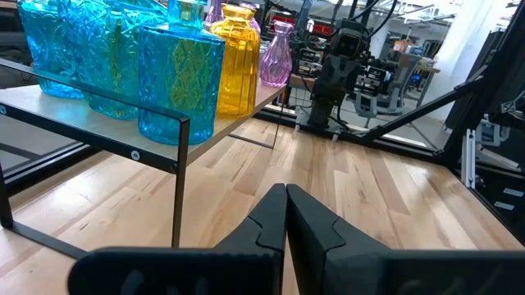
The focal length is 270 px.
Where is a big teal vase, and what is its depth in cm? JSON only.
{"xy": [181, 50], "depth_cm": 17.9}
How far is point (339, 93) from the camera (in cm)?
68.8
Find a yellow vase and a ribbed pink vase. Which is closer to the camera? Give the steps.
Yellow vase: at (232, 29), depth ≈ 26.6 cm
Ribbed pink vase: at (276, 66), depth ≈ 47.4 cm
Depths: 26.6 < 47.4
Closer: yellow vase
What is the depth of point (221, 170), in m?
0.471
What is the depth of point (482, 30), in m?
3.931
